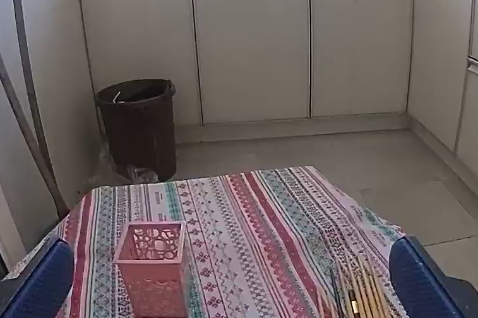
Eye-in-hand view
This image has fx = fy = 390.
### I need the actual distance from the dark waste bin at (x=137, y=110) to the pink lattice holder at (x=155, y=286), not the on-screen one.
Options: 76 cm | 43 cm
76 cm

